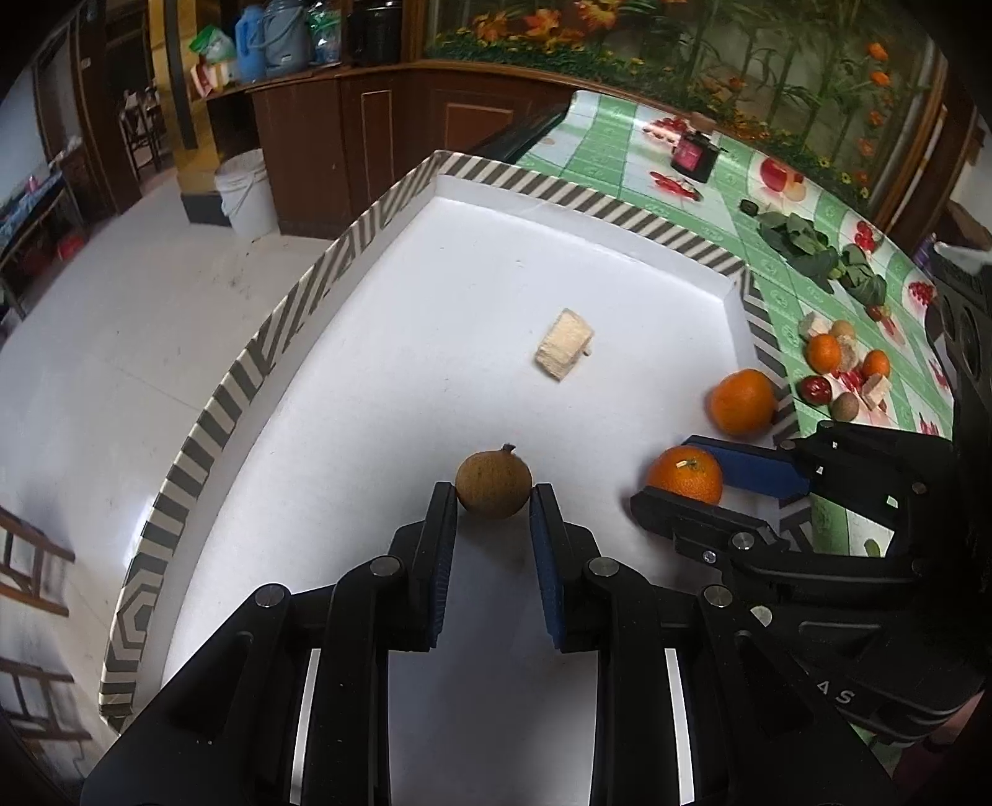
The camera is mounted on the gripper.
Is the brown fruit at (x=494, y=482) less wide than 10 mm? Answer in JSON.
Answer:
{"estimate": false}
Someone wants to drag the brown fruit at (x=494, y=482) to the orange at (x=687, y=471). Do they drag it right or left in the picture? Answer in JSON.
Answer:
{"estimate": "right"}
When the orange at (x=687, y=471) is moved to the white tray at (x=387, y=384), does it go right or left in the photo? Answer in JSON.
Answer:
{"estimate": "left"}
